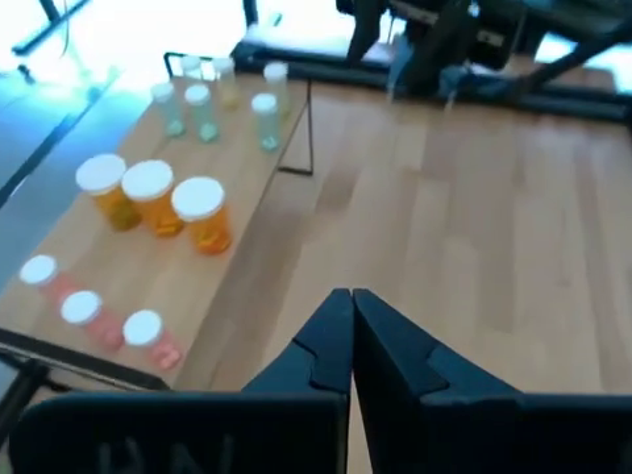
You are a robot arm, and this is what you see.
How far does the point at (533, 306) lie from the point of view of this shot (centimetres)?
I'd estimate 53 cm.
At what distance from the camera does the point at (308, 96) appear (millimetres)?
Looks like 558 mm.
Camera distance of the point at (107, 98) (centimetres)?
Somewhere near 215 cm.
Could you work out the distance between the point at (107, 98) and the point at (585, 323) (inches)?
Around 91 in.
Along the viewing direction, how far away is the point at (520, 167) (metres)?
I'd estimate 0.68 m.
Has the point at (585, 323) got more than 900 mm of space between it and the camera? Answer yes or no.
no
